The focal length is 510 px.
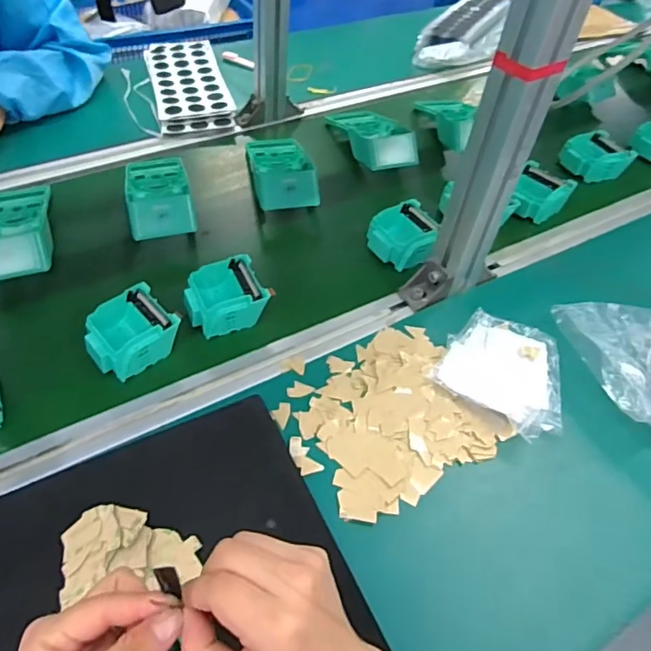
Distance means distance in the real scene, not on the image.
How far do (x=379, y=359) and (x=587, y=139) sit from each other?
1.776 ft

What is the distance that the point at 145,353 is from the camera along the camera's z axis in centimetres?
49.1

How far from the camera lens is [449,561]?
431 millimetres

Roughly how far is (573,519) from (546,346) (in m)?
0.17

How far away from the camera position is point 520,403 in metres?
0.51

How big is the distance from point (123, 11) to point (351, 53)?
1.13 m

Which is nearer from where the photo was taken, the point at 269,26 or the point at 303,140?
the point at 269,26

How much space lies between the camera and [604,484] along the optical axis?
49.0cm

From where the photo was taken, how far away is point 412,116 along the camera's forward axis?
0.90 m

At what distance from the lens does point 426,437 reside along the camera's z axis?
0.48 meters

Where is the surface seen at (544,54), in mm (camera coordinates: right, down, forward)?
(166, -209, 391)

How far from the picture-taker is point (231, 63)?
37.68 inches

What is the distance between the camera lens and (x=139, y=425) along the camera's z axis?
0.47 meters

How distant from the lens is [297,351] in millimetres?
530

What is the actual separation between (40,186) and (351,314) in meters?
0.47

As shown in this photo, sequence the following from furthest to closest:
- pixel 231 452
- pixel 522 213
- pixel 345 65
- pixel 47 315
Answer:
1. pixel 345 65
2. pixel 522 213
3. pixel 47 315
4. pixel 231 452

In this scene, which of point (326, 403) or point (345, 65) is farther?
point (345, 65)

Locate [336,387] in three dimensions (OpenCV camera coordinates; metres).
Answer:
(0.008, 0.057, 0.508)

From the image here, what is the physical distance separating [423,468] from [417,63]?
0.83 m

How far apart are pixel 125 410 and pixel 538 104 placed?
0.46 metres

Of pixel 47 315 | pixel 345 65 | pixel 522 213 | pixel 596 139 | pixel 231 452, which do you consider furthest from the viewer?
pixel 345 65

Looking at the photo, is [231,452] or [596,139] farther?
[596,139]

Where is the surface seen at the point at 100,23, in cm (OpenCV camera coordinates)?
(-76.2, -102.3, 158.5)
